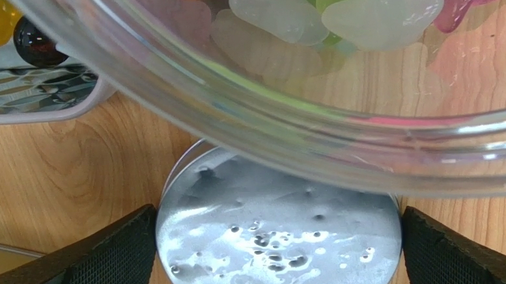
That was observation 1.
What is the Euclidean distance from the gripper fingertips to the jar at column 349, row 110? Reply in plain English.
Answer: Looks like 4.5 centimetres.
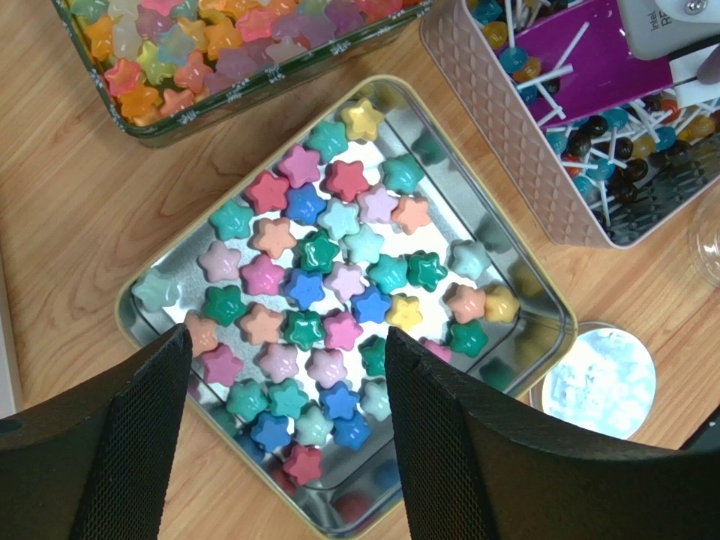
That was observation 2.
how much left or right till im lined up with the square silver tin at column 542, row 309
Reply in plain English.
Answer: Approximately 14.8 centimetres to the right.
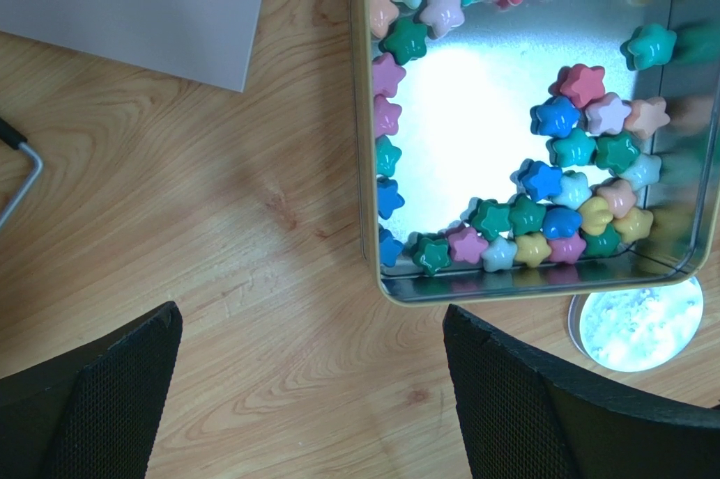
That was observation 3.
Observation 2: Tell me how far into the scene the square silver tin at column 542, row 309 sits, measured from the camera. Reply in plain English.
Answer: Its depth is about 28.5 centimetres.
